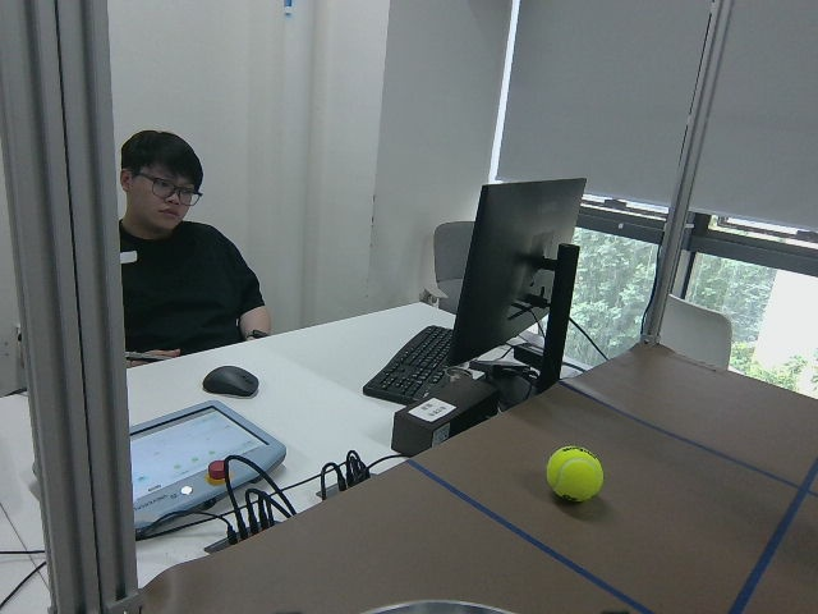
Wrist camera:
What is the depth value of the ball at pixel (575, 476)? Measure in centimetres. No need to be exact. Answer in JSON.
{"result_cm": 72}

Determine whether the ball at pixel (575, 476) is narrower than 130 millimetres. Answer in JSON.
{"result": true}

